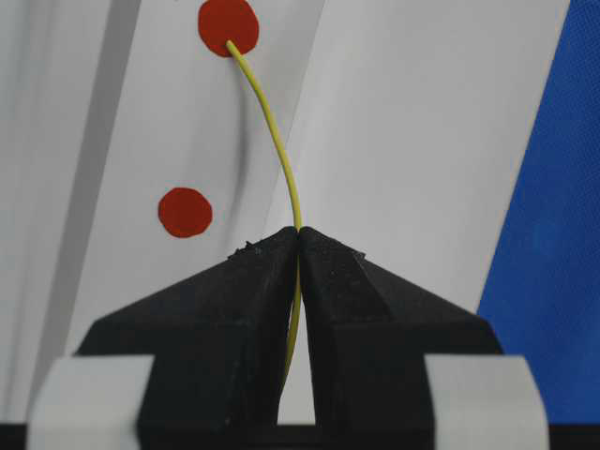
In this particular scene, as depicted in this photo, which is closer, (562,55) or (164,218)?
(164,218)

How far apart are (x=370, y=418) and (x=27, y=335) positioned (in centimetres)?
18.0

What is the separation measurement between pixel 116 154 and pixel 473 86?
12.6cm

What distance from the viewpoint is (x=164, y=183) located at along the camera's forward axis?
0.611 ft

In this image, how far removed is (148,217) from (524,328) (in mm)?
151

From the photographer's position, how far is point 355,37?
0.207 meters

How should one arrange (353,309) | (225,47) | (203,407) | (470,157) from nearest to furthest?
1. (203,407)
2. (353,309)
3. (225,47)
4. (470,157)

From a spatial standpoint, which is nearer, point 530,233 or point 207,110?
point 207,110

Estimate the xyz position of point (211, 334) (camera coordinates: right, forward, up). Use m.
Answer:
(-0.010, 0.073, -0.014)

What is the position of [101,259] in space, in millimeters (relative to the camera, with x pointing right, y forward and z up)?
(-60, 190, -12)

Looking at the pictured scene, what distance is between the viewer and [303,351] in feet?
0.725

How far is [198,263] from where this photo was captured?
7.56 inches

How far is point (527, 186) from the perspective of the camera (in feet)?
0.736

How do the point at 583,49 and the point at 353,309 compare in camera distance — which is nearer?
the point at 353,309

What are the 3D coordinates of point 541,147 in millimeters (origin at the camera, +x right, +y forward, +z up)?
(94, 223, 28)

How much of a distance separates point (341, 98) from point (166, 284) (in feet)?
0.288

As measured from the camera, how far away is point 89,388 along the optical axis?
2.62 inches

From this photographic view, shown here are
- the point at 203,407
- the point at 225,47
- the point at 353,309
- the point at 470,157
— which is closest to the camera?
the point at 203,407

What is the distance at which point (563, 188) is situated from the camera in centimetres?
22.6

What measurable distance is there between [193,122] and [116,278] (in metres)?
0.056

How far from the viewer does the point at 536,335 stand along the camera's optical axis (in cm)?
23.5

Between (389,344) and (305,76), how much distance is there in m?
0.128

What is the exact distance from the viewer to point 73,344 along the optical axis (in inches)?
7.67
